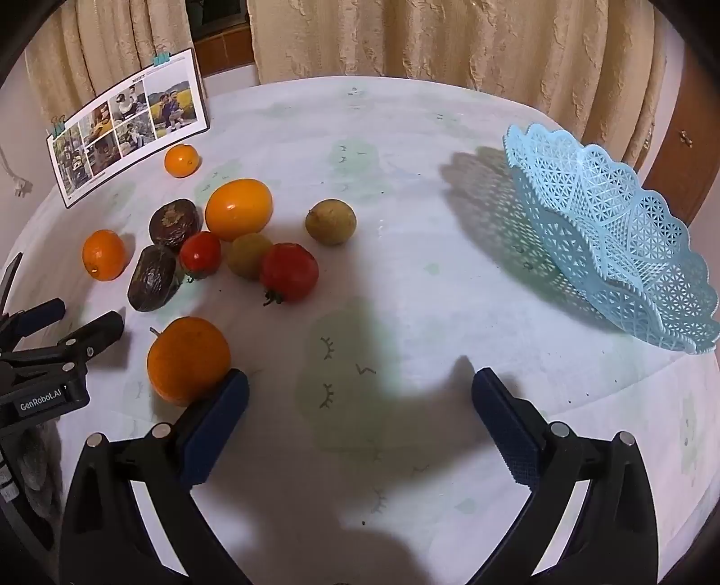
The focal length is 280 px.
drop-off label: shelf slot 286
Which is further off, the orange-yellow fruit at x=238, y=209 or pixel x=411, y=181?
pixel x=411, y=181
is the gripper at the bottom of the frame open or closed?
It's open, with a wide gap between the two fingers.
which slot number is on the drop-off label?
Slot 286
how far away is pixel x=325, y=97 from the camera in this shot
I need it in metres.
0.327
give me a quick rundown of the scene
A table with a pale cloth has a group of fruit on the left, in orange, red, greenish-brown and dark purple-brown, and a light blue openwork basket on the right. A sheet of photos stands at the back left in front of beige curtains. Black robot grippers with dark blue finger pads reach in from the bottom and left edges.
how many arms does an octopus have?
Eight arms
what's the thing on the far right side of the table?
It's a light blue lattice-patterned basket with a scalloped rim.
What's the camera's distance to pixel x=236, y=310, in metres?
0.134
